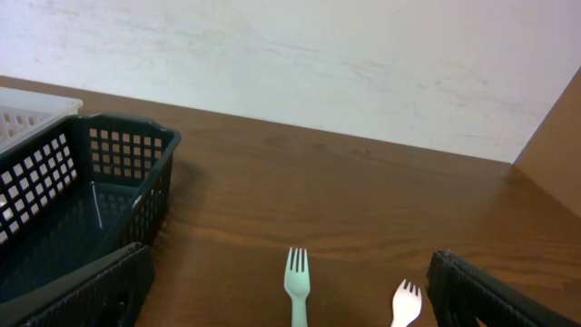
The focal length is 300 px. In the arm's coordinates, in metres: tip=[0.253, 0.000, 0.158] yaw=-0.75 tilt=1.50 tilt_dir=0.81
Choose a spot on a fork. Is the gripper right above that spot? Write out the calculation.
Fork: pixel (297, 282)
Going straight down, the gripper lands: below the picture
Offset right in the picture: about 0.029 m
Offset up in the picture: about 0.128 m
Picture right, in the arm's axes = (cos(yaw), sin(yaw)) = (cos(-0.75), sin(-0.75)) = (0.732, -0.682)
Picture up, in the arm's axes = (-sin(yaw), cos(yaw)) = (0.682, 0.732)
Move = offset right * picture right + offset up * picture up = 0.029 * (0.732, -0.682) + 0.128 * (0.682, 0.732) = (0.109, 0.074) m
Goal = tip + move = (0.253, 0.000) + (0.109, 0.074) = (0.362, 0.074) m
Length of the move = sqrt(0.109^2 + 0.074^2) = 0.132 m
Lined up (within 0.02 m)? 0.132 >= 0.02, so no
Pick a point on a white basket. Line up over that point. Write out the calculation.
White basket: pixel (31, 109)
Going straight down, the gripper lands: below the picture
Offset right in the picture: about -0.290 m
Offset up in the picture: about 0.254 m
Picture right, in the arm's axes = (cos(yaw), sin(yaw)) = (cos(-0.75), sin(-0.75)) = (0.732, -0.682)
Picture up, in the arm's axes = (-sin(yaw), cos(yaw)) = (0.682, 0.732)
Move = offset right * picture right + offset up * picture up = -0.290 * (0.732, -0.682) + 0.254 * (0.682, 0.732) = (-0.039, 0.384) m
Goal = tip + move = (0.253, 0.000) + (-0.039, 0.384) = (0.214, 0.384) m
Length of the move = sqrt((-0.039)^2 + 0.384^2) = 0.386 m
Lined up to begin with (within 0.02 m)? 0.386 >= 0.02, so no
